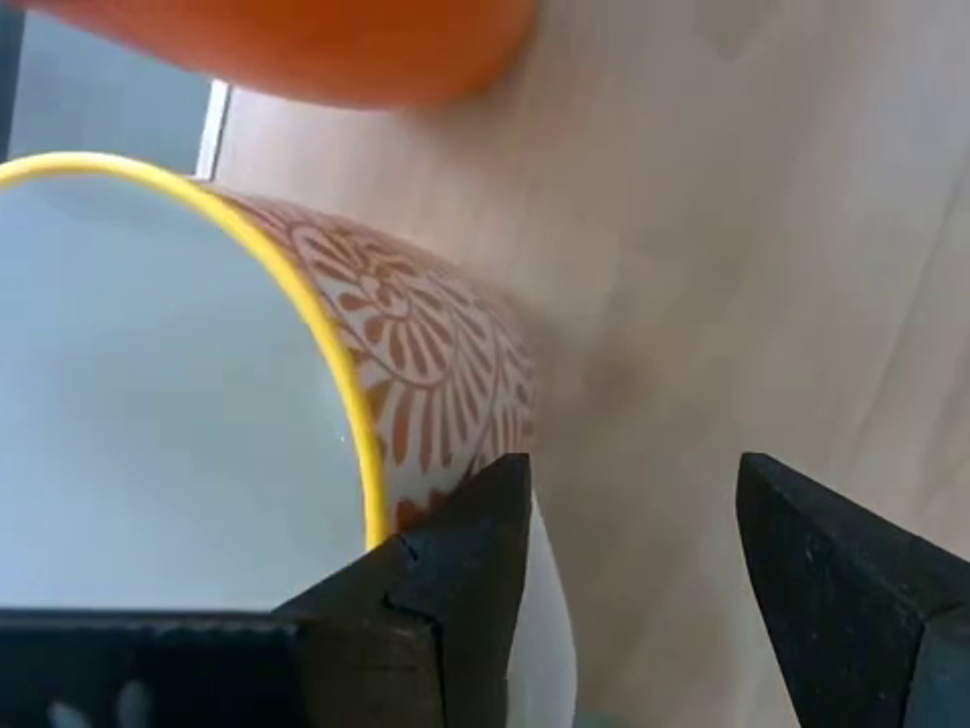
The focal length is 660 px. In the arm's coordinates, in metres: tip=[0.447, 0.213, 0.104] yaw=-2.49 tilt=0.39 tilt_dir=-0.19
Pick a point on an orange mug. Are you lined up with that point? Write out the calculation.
Orange mug: pixel (372, 53)
Spot straight below the gripper: (685, 429)
Offset right in the picture: about -0.053 m
Offset up in the picture: about 0.078 m
Picture right, in the arm's axes = (cos(yaw), sin(yaw)) = (cos(-2.49), sin(-2.49)) = (-0.795, -0.606)
Picture up, in the arm's axes = (-sin(yaw), cos(yaw)) = (0.606, -0.795)
Move = offset right * picture right + offset up * picture up = -0.053 * (-0.795, -0.606) + 0.078 * (0.606, -0.795) = (0.089, -0.030) m
Target = tip + move = (0.447, 0.213) + (0.089, -0.030) = (0.536, 0.183) m
Length of the move = sqrt(0.089^2 + (-0.030)^2) = 0.094 m
Lined up (within 0.02 m)? 0.094 >= 0.02, so no
